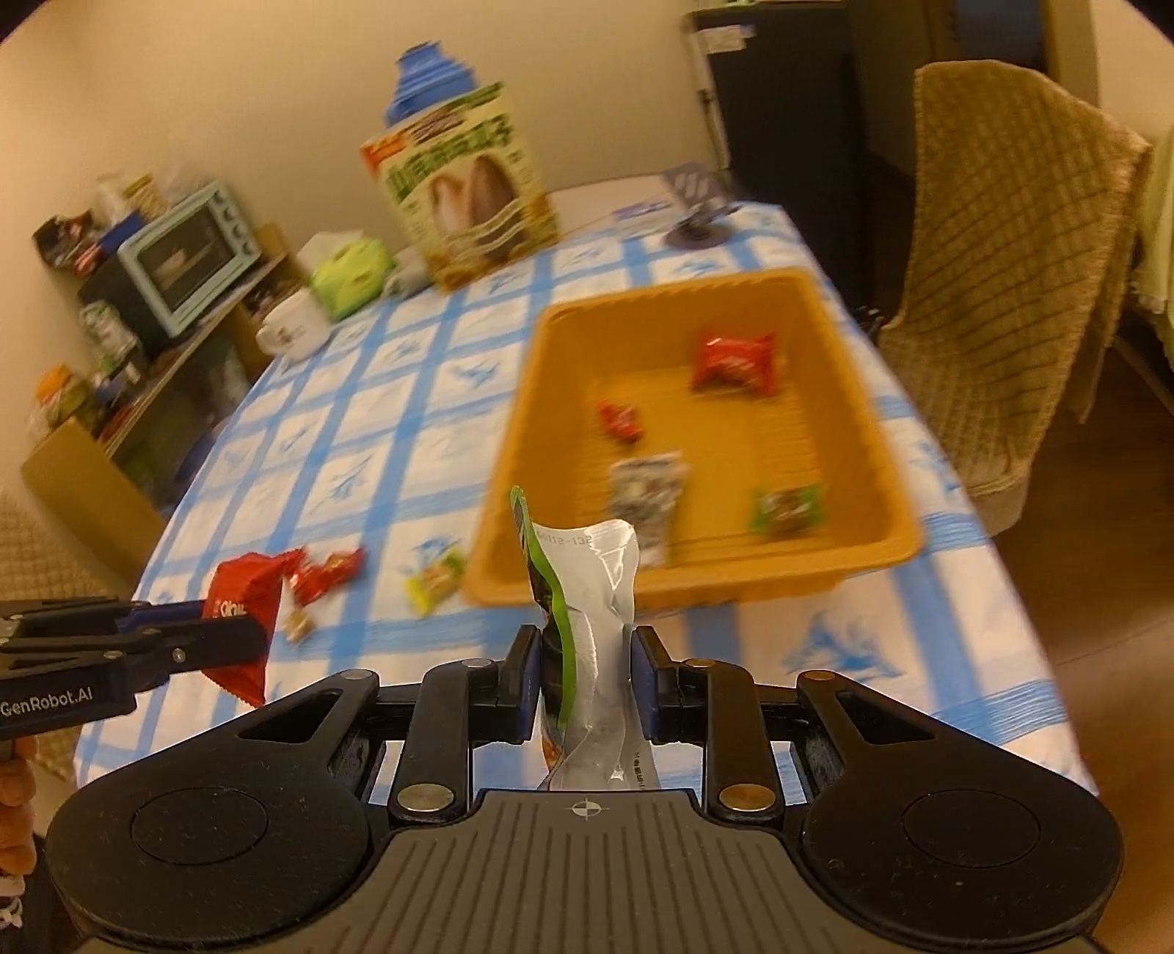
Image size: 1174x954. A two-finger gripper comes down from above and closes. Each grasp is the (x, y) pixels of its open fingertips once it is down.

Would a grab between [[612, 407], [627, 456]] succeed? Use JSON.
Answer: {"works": true}

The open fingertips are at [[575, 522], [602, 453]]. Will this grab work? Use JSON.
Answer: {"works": false, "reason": "misses"}

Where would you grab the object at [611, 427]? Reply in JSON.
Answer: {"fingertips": [[594, 436], [646, 423]]}

